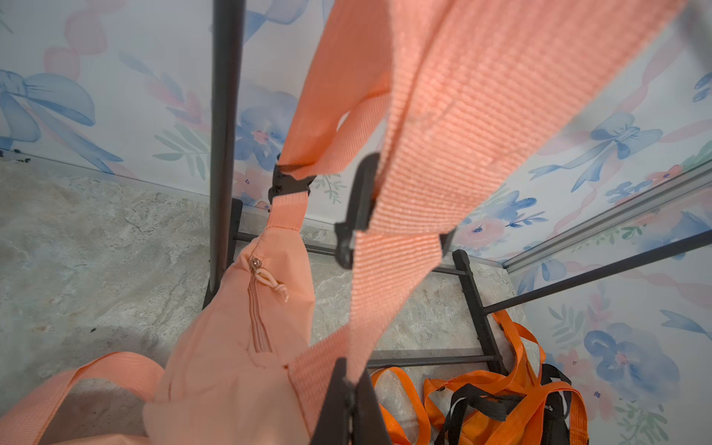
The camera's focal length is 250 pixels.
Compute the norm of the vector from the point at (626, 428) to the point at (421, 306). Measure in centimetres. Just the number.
52.4
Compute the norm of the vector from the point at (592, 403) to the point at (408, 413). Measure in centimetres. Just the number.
53.5
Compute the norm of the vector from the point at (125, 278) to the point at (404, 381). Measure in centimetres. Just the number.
43.9
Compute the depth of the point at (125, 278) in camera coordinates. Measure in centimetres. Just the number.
32.3
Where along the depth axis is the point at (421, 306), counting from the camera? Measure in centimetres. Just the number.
53.0
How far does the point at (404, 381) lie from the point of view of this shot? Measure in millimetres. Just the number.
426
